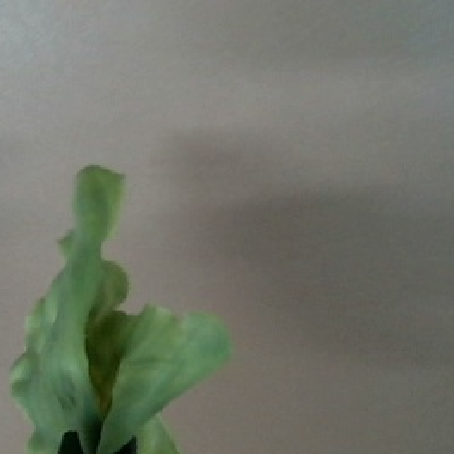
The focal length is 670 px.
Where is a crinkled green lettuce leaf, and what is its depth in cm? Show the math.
Location: (97, 374)
Endpoints: (29, 315), (216, 368)
Size in the image = √((216 - 29)² + (368 - 315)²) = 194 px
Actual size ≈ 4.7 cm
Depth = focal length · actual size / size in the image = 670 · 4.7 / 194 = 16.2 cm
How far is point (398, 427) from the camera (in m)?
0.32
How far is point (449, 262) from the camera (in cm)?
28.9
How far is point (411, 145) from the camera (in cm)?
27.5
